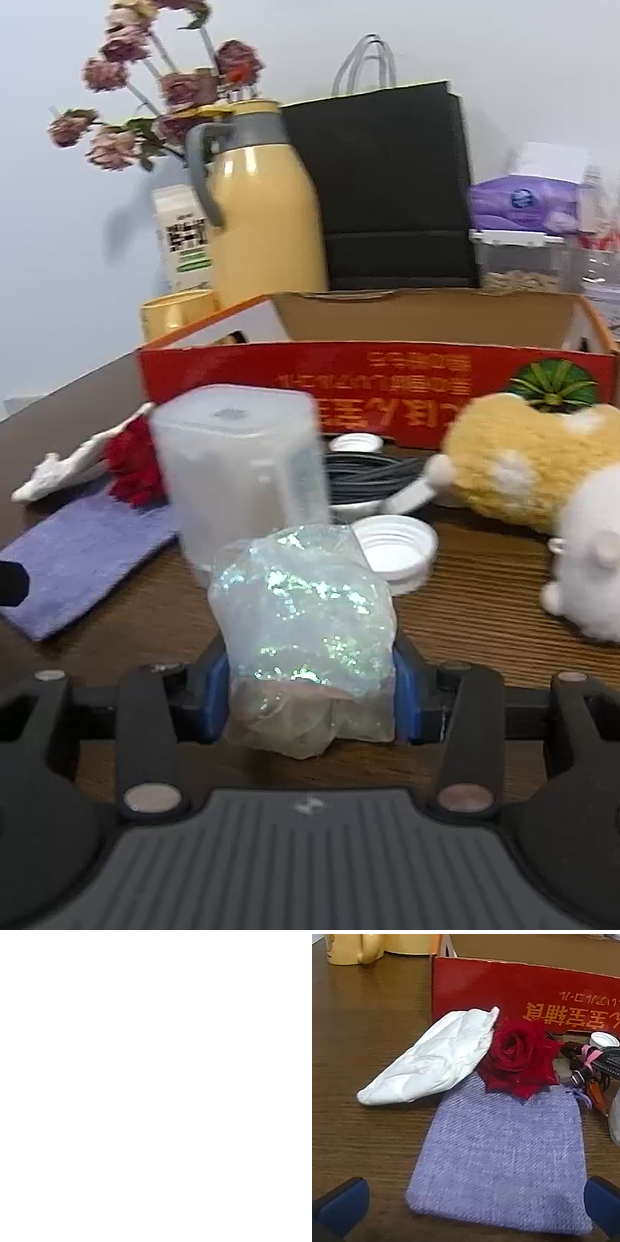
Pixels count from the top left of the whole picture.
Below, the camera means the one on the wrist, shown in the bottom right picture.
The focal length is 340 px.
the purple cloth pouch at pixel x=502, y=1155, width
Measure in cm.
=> 9.8 cm
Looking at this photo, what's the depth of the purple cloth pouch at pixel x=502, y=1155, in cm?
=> 19.7 cm
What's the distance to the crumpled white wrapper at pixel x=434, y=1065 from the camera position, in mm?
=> 206 mm
